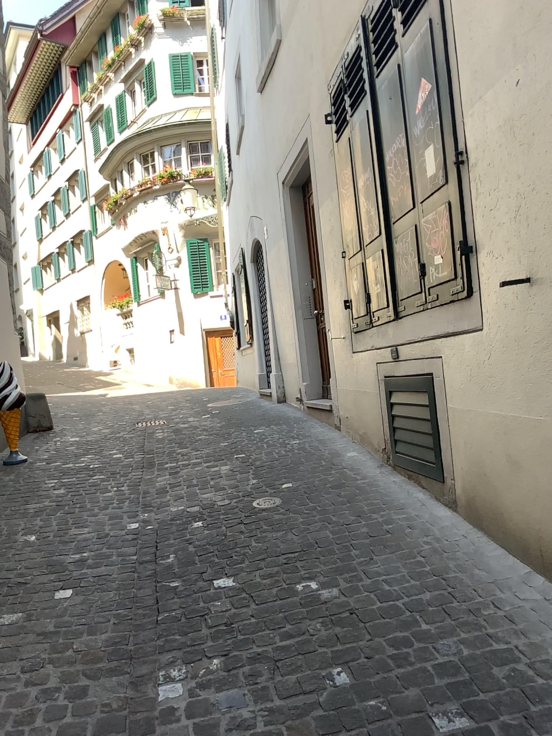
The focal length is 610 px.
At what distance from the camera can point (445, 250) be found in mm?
3156

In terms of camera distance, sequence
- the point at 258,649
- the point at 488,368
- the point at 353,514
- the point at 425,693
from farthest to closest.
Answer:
the point at 353,514
the point at 488,368
the point at 258,649
the point at 425,693

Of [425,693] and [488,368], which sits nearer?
[425,693]

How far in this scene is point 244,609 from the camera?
2615 millimetres

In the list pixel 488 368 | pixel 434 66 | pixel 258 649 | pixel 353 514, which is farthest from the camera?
pixel 353 514

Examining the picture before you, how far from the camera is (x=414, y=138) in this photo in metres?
3.42

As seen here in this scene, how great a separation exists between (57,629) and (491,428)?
211 cm

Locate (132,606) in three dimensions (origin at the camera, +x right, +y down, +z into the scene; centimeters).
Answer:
(-65, 108, 275)

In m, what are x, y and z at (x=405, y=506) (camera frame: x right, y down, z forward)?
(0.75, 0.82, 3.61)

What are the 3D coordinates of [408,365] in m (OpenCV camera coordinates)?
(0.84, 0.00, 3.91)

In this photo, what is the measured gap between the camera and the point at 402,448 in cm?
416

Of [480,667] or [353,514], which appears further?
[353,514]

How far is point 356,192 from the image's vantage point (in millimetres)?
4430

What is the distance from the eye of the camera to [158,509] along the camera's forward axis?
4047mm

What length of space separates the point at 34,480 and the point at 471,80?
4.17 meters

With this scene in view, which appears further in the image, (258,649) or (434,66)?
(434,66)

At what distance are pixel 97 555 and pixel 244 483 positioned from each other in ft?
4.43

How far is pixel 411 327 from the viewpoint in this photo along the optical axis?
3.79 meters

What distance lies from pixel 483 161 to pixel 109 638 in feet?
8.36

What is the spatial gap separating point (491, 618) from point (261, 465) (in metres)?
2.70

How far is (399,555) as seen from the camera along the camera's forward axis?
2.97m

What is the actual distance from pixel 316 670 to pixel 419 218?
2.39m

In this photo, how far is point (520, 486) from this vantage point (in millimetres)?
2697
